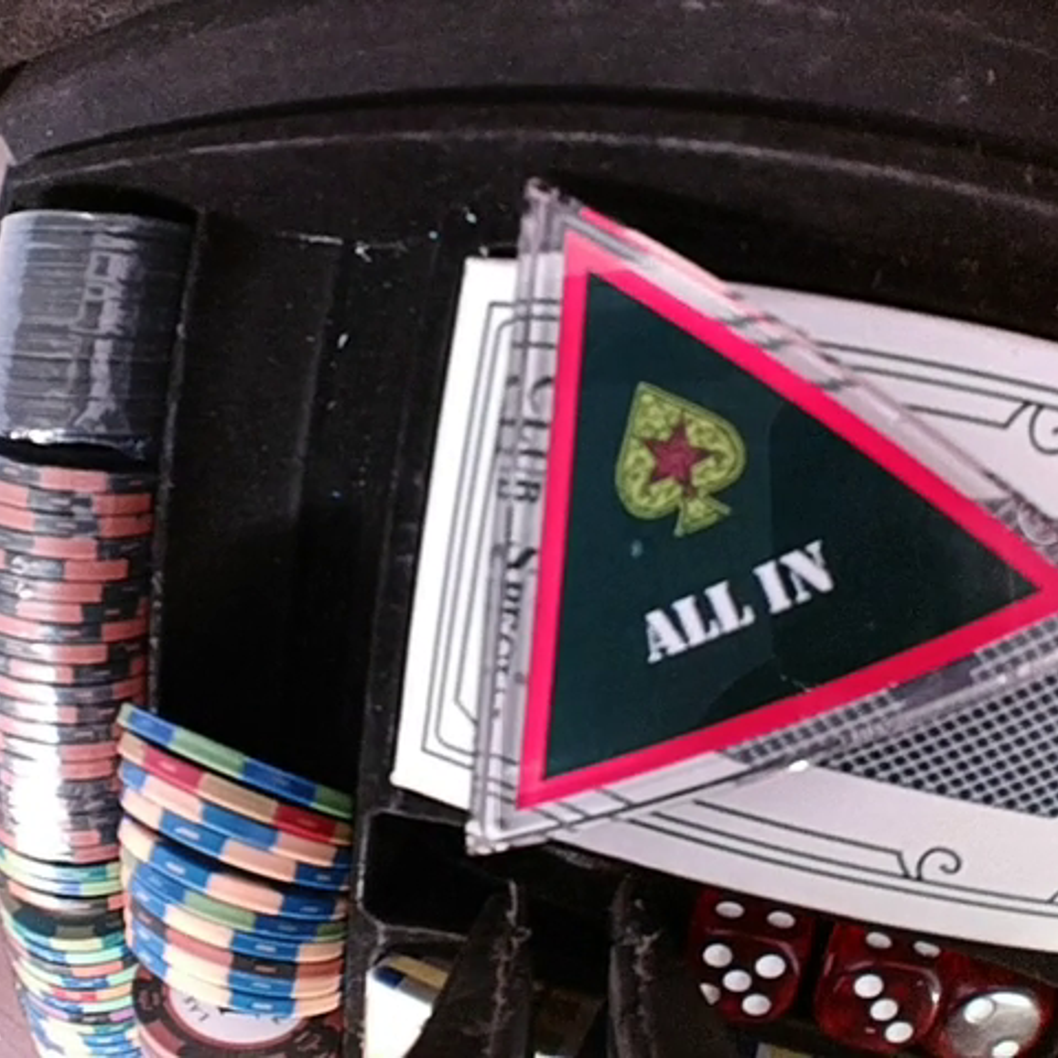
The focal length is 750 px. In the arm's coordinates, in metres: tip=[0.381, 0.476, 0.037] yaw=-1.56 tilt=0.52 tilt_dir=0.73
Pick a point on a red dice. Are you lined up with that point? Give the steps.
Red dice: pixel (882, 995)
Going straight down, the gripper lands at: (593, 891)
Offset right in the image ≈ 0.043 m
Offset up in the image ≈ -0.005 m
Image right, in the arm's axes = (cos(yaw), sin(yaw)) = (cos(-1.56), sin(-1.56)) = (0.011, -1.000)
Image up, in the arm's axes = (-sin(yaw), cos(yaw)) = (1.000, 0.011)
Move = offset right · image right + offset up · image up = 0.043 · (0.011, -1.000) + (-0.005) · (1.000, 0.011) = (-0.005, -0.043) m
Target = tip + move = (0.381, 0.476) + (-0.005, -0.043) = (0.376, 0.433) m
Length of the move = √((-0.005)² + (-0.043)²) = 0.043 m
Lined up (within 0.02 m)? 0.043 ≥ 0.02, so no
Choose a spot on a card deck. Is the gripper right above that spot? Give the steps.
Card deck: pixel (988, 759)
Going straight down, the gripper lands at: (593, 891)
Offset right in the image ≈ 0.048 m
Offset up in the image ≈ 0.032 m
Image right, in the arm's axes = (cos(yaw), sin(yaw)) = (cos(-1.56), sin(-1.56)) = (0.011, -1.000)
Image up, in the arm's axes = (-sin(yaw), cos(yaw)) = (1.000, 0.011)
Move = offset right · image right + offset up · image up = 0.048 · (0.011, -1.000) + 0.032 · (1.000, 0.011) = (0.033, -0.048) m
Target = tip + move = (0.381, 0.476) + (0.033, -0.048) = (0.414, 0.428) m
Length of the move = √(0.033² + (-0.048)²) = 0.058 m
Lined up (within 0.02 m)? 0.058 ≥ 0.02, so no
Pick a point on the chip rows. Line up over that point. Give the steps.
Chip rows: pixel (51, 664)
Going straight down, the gripper lands at: (593, 891)
Offset right in the image ≈ -0.075 m
Offset up in the image ≈ 0.035 m
Image right, in the arm's axes = (cos(yaw), sin(yaw)) = (cos(-1.56), sin(-1.56)) = (0.011, -1.000)
Image up, in the arm's axes = (-sin(yaw), cos(yaw)) = (1.000, 0.011)
Move = offset right · image right + offset up · image up = -0.075 · (0.011, -1.000) + 0.035 · (1.000, 0.011) = (0.034, 0.075) m
Target = tip + move = (0.381, 0.476) + (0.034, 0.075) = (0.415, 0.551) m
Length of the move = √(0.034² + 0.075²) = 0.082 m
Lined up already (within 0.02 m)? 0.082 ≥ 0.02, so no
